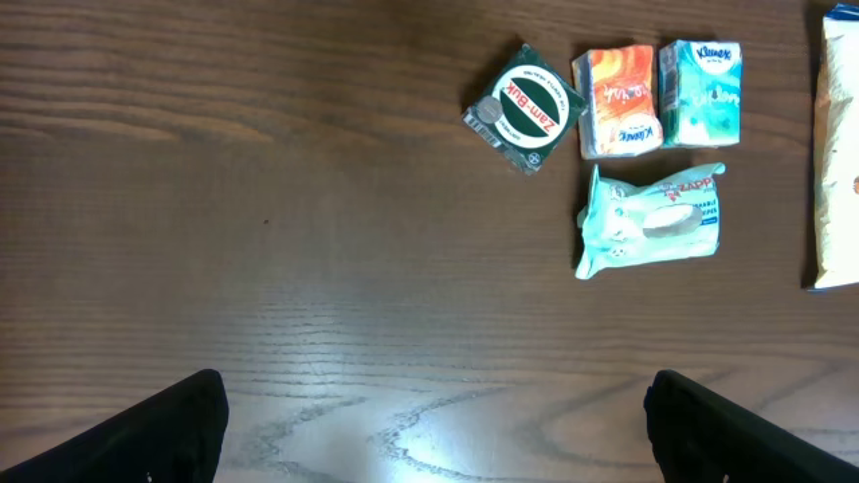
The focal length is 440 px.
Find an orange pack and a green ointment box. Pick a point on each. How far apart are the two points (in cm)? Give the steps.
Orange pack: pixel (612, 73), depth ≈ 29.7 cm
Green ointment box: pixel (529, 108), depth ≈ 29.5 cm
Difference in the image plane ≈ 6.3 cm
Depth difference = 29.7 - 29.5 = 0.2 cm
Straight-line distance = √(difference in the image plane² + depth difference²) = √(6.3² + 0.2²) = 6.3 cm
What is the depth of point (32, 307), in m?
0.28
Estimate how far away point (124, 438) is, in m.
0.07
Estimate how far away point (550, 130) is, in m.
0.30
